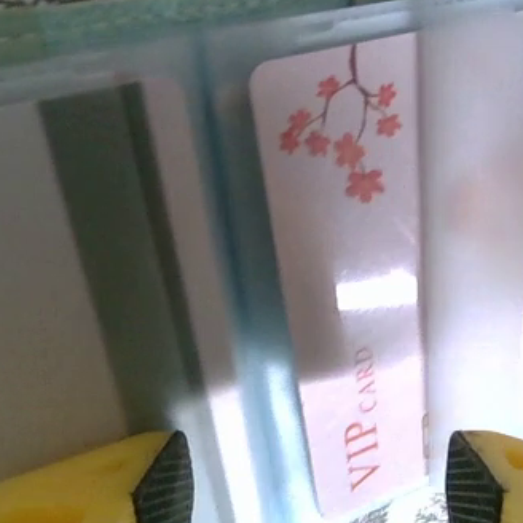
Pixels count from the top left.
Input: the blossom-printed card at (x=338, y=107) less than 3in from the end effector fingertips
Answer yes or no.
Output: Yes.
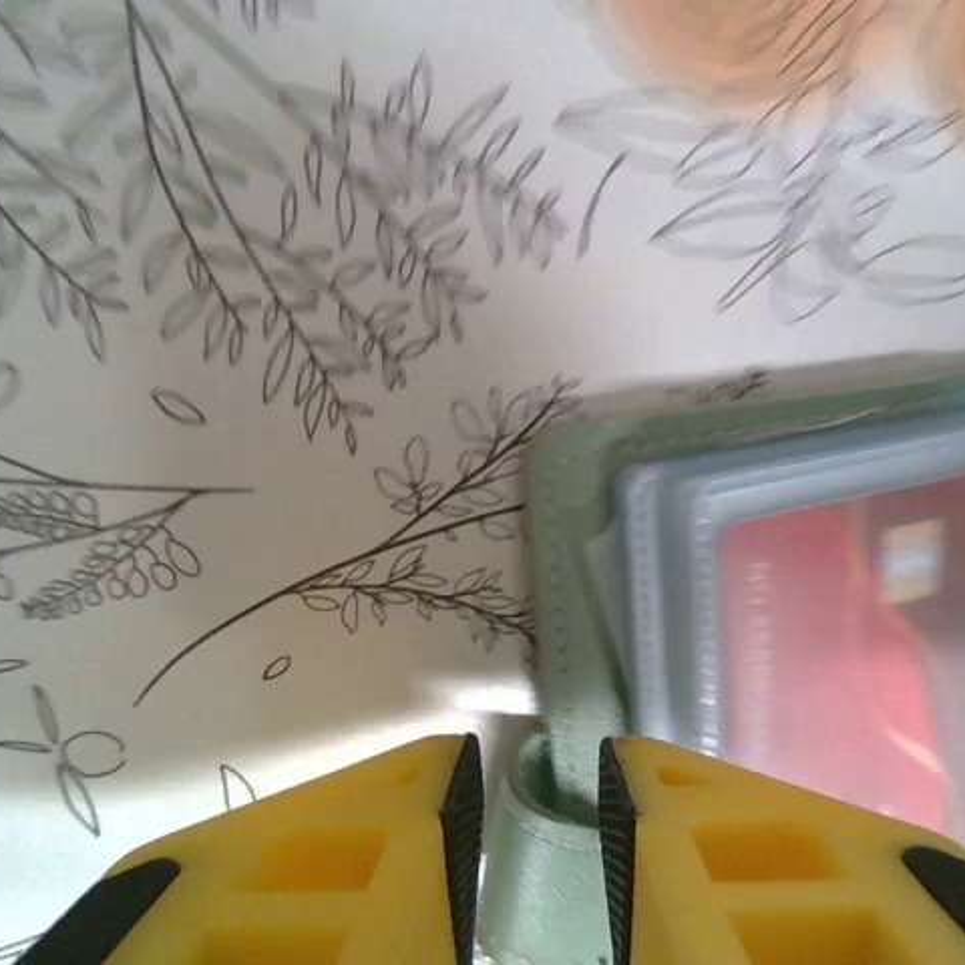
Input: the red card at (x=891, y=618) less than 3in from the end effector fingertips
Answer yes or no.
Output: Yes.
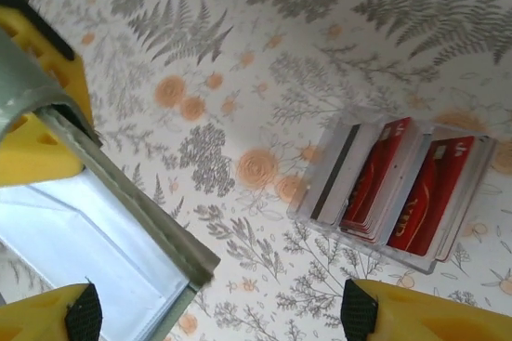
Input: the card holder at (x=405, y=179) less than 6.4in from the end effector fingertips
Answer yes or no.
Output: No.
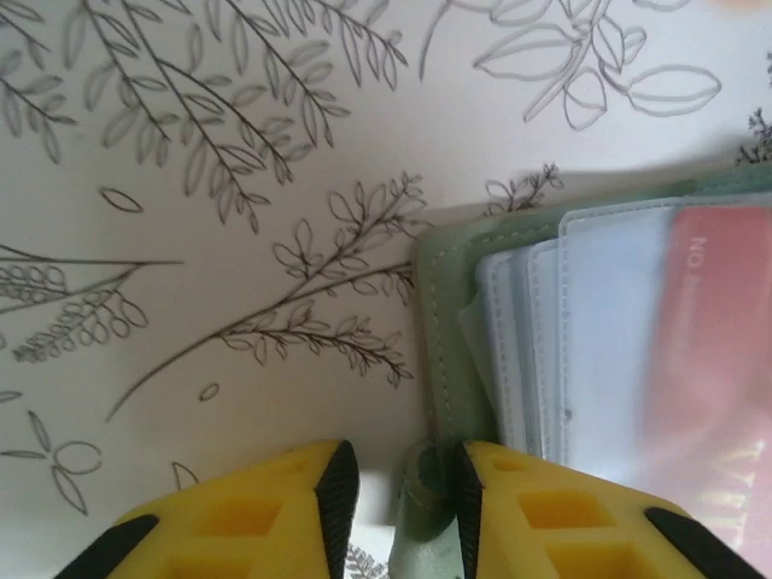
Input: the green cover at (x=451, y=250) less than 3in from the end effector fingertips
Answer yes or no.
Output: Yes.
